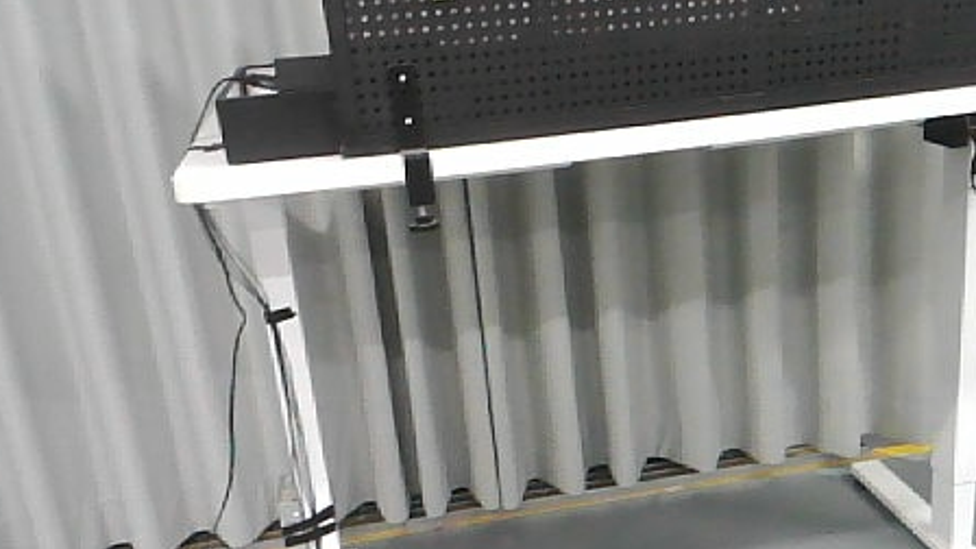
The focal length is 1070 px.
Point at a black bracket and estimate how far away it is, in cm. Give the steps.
Pixel: (408, 118)
Opposite edges: (401, 65), (426, 229)
Size in the image = √((426 − 401)² + (229 − 65)²) = 166 px
Real size ≈ 17.7 cm
Depth = focal length × real size / size in the image = 1070 × 17.7 / 166 = 114.1 cm
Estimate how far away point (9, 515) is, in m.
1.986
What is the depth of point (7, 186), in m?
1.779
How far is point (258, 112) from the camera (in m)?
1.178
